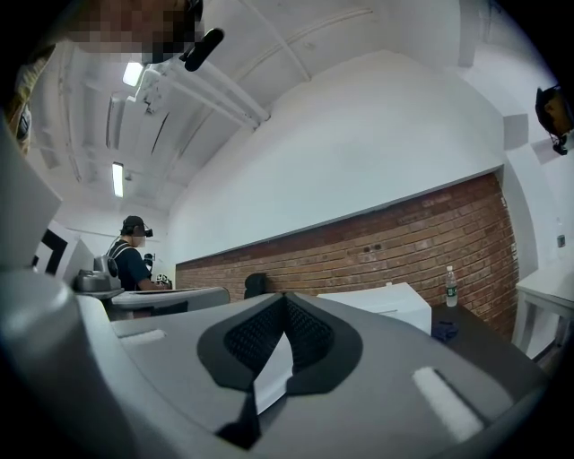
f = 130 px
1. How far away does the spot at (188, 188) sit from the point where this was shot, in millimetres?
2550
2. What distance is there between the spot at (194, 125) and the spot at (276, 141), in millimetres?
1448
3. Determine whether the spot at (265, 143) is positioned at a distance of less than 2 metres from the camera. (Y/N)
Y
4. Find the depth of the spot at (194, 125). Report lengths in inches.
58
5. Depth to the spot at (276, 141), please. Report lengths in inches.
47
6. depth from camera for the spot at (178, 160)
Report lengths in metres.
1.95
